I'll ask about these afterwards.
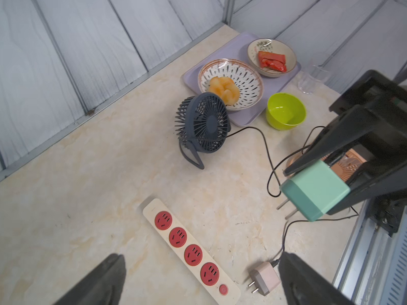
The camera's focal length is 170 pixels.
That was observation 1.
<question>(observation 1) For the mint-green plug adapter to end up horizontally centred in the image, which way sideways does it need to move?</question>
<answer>left</answer>
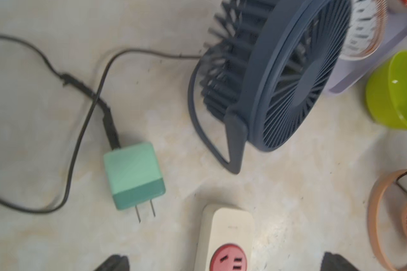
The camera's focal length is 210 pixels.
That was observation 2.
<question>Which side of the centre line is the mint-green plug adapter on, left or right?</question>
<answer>left</answer>
